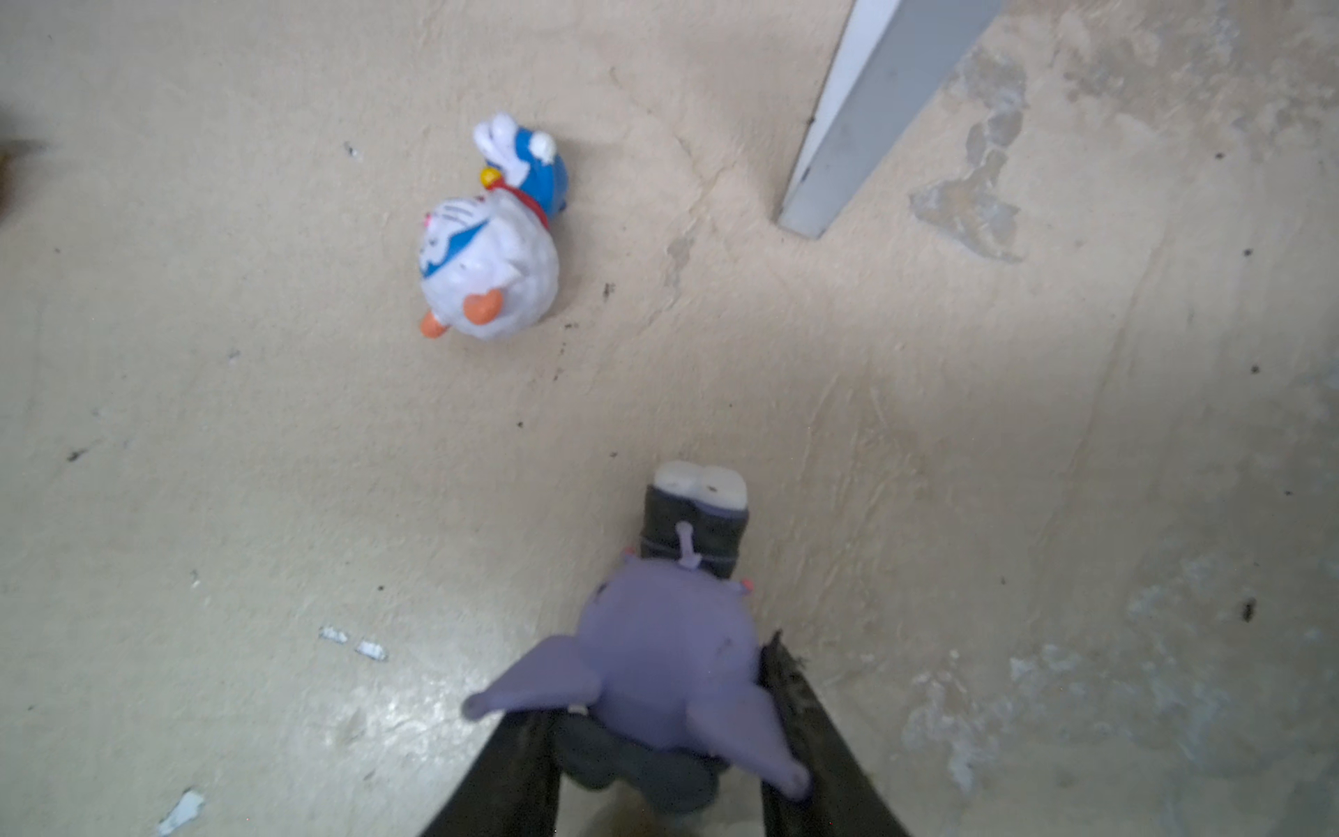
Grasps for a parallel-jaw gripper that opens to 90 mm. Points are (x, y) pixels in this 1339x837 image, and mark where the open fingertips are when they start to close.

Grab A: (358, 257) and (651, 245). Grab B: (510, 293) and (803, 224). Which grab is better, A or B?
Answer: A

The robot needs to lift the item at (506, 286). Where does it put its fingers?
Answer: [[414, 227], [613, 282]]

